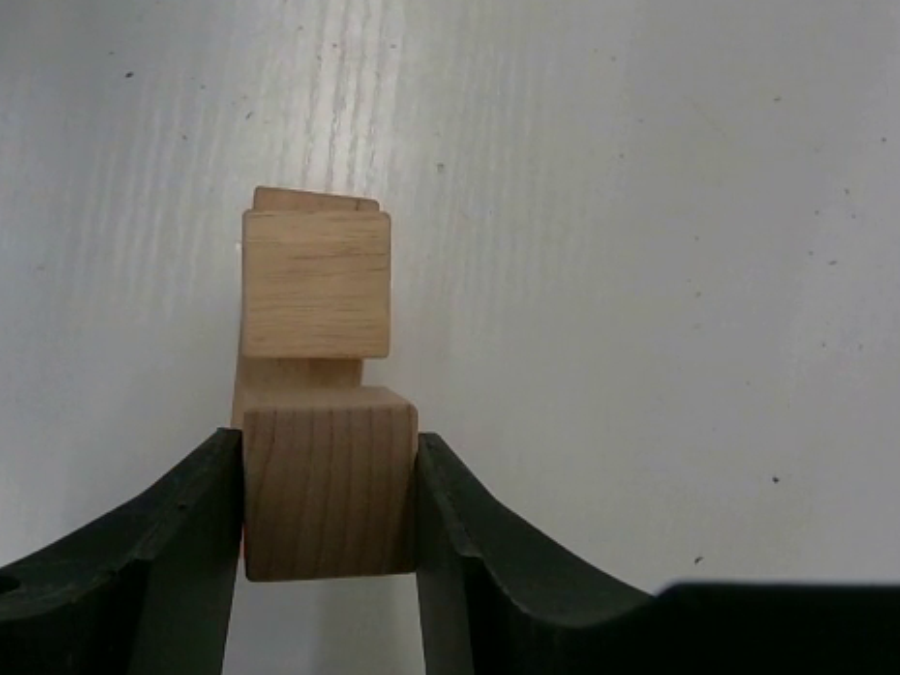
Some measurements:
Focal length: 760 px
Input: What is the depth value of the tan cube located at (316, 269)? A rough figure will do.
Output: About 15 cm from the camera.
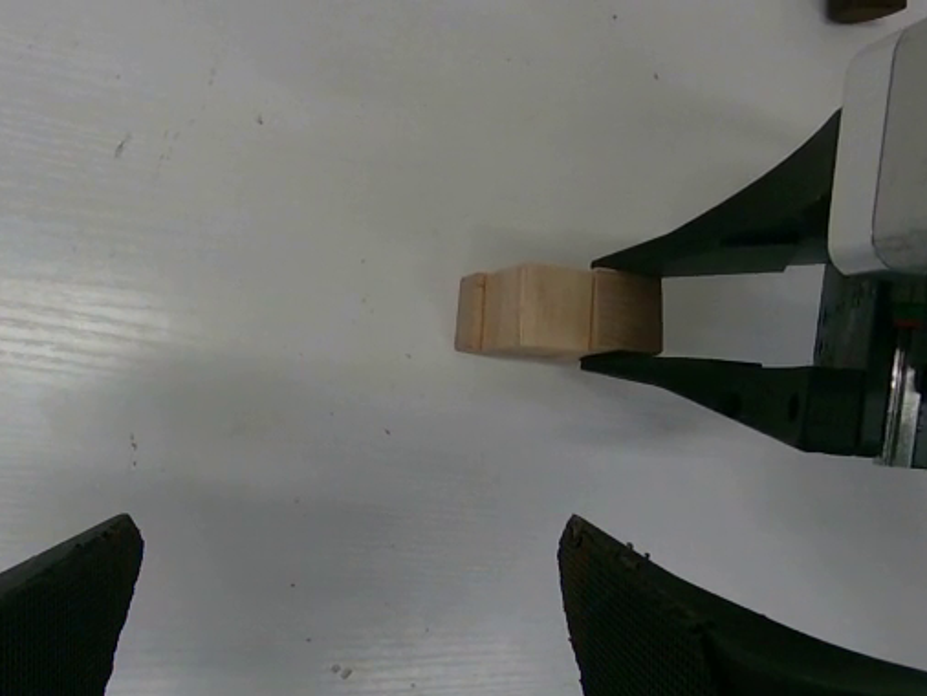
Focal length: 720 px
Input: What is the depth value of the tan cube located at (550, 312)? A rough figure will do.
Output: About 26 cm from the camera.
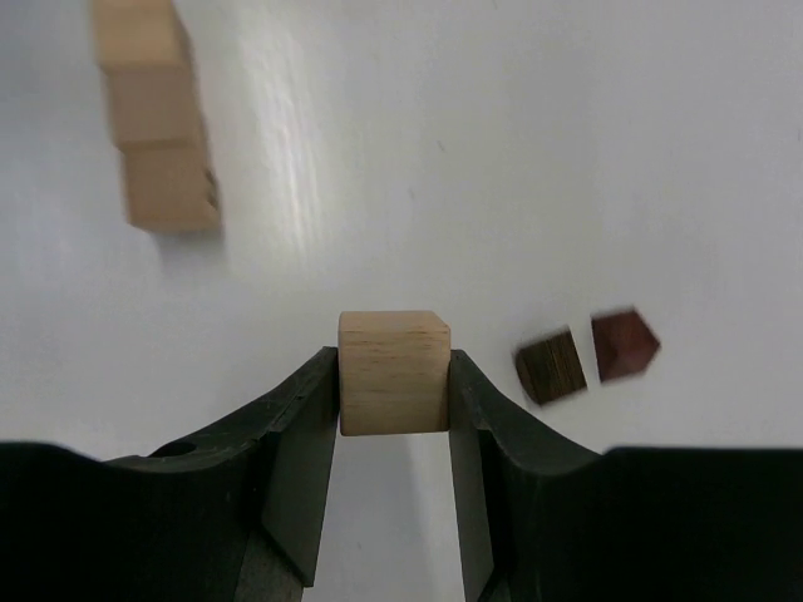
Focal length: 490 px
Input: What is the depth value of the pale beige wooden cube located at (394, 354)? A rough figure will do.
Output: About 13 cm from the camera.
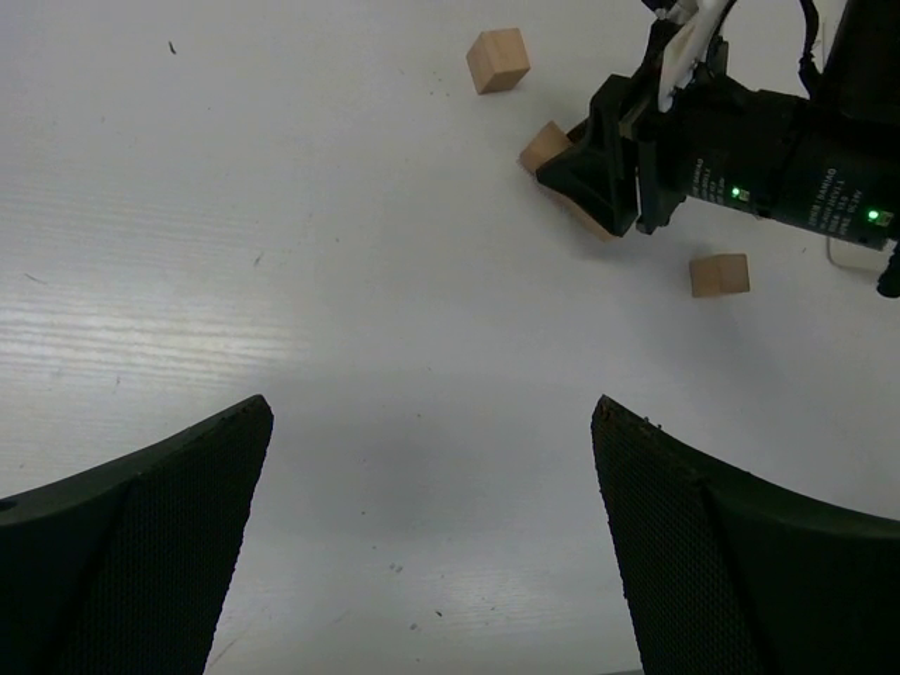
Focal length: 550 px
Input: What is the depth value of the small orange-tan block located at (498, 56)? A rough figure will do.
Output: About 37 cm from the camera.
